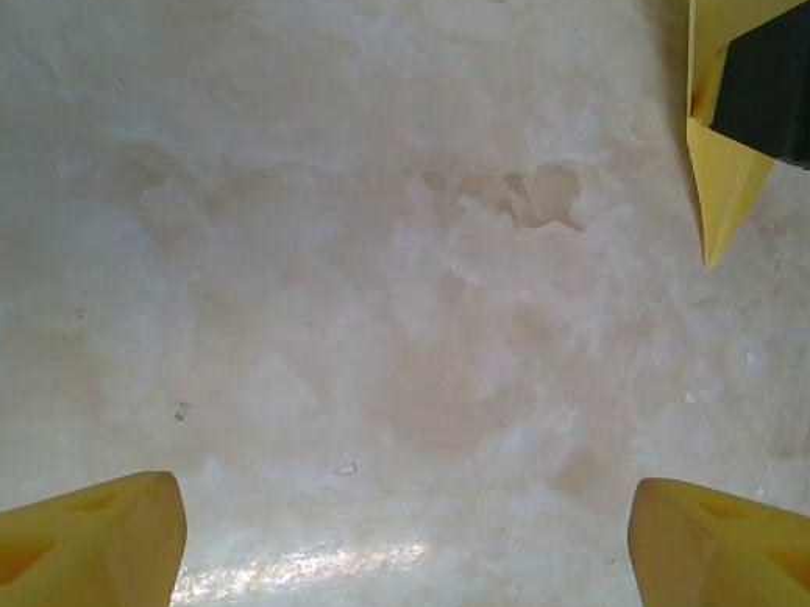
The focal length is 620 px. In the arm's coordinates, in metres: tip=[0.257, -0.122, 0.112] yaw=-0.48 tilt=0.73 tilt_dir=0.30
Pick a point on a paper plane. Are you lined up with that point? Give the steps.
Paper plane: pixel (726, 184)
Where the gripper would land, going straight down: (221, 407)
Gap right in the image ≈ 0.224 m
Gap up in the image ≈ 0.086 m
Image right, in the arm's axes = (cos(yaw), sin(yaw)) = (cos(-0.48), sin(-0.48)) = (0.887, -0.462)
Image up, in the arm's axes = (-sin(yaw), cos(yaw)) = (0.462, 0.887)
Move = gap right × image right + gap up × image up = 0.224 × (0.887, -0.462) + 0.086 × (0.462, 0.887) = (0.238, -0.027) m
New position = tip + move = (0.257, -0.122) + (0.238, -0.027) = (0.495, -0.149) m
Length of the move = √(0.238² + (-0.027)²) = 0.240 m
Lined up (within 0.02 m)? 0.240 ≥ 0.02, so no
